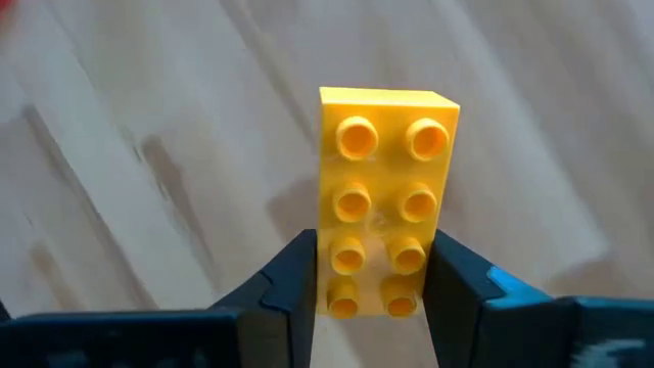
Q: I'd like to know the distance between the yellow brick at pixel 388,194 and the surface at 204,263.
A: Roughly 140 mm.
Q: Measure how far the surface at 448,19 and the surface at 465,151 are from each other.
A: Roughly 61 mm.
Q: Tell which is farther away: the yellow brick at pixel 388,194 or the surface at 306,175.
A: The surface at 306,175.
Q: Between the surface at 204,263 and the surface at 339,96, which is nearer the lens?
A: The surface at 339,96.
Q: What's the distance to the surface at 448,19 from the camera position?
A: Roughly 152 mm.
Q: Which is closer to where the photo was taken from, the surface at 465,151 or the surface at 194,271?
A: The surface at 465,151.
